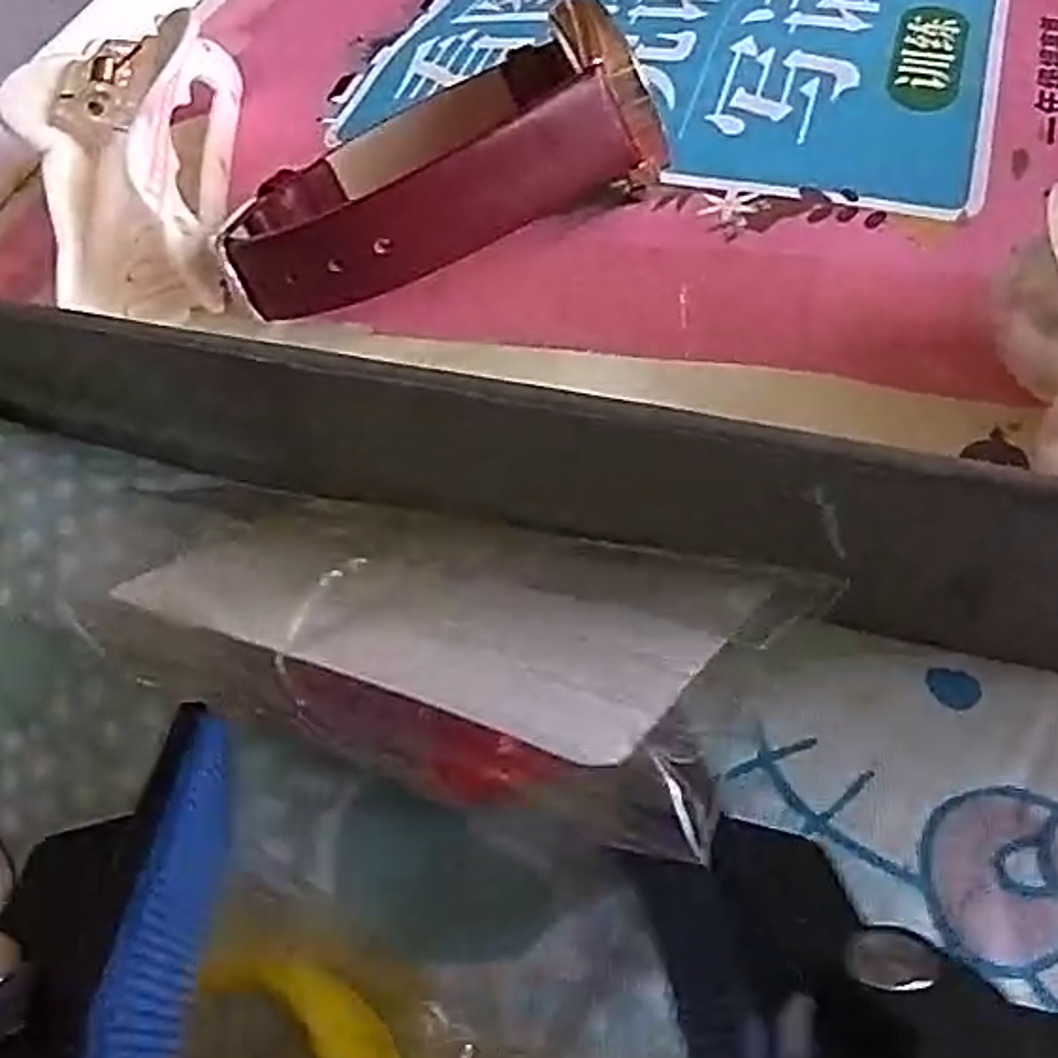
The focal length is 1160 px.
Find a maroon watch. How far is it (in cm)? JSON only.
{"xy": [556, 128], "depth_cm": 15.9}
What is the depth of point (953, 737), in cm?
11.6
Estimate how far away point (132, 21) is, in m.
0.270
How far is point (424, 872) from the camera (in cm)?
12.4
